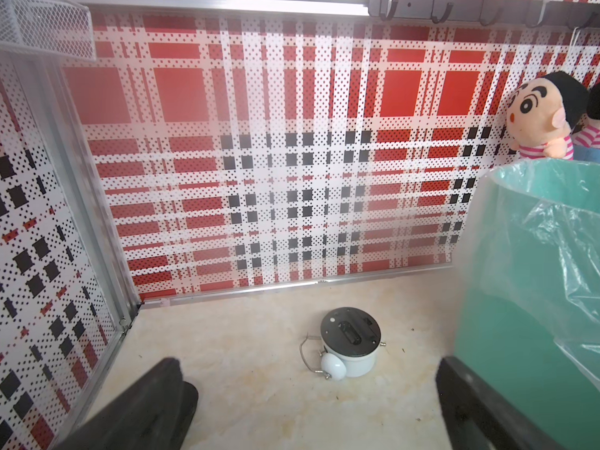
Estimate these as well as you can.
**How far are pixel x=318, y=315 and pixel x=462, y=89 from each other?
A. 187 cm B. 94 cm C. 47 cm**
C.

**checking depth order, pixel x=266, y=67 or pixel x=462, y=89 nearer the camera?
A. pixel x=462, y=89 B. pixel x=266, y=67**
B.

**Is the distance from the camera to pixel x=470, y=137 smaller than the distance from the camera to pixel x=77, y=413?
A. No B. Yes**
A.

